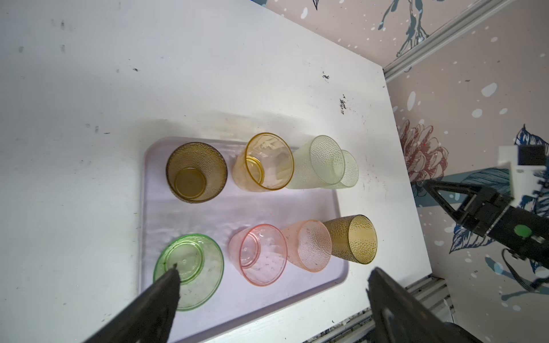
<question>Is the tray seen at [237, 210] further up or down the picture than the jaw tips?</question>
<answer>Up</answer>
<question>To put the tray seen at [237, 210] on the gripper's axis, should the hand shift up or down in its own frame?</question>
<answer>Down</answer>
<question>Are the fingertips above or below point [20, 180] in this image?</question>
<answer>Below</answer>
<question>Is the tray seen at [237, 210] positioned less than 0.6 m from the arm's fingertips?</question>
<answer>Yes</answer>
